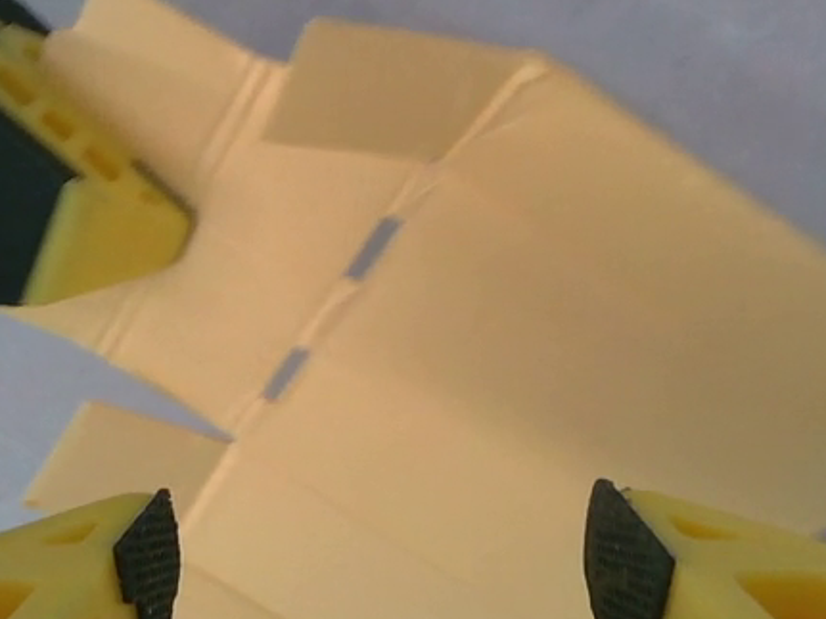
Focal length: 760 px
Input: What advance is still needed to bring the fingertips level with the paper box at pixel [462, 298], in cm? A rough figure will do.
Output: Roughly 10 cm
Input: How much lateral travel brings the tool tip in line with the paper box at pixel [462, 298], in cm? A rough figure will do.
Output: Right: 2 cm
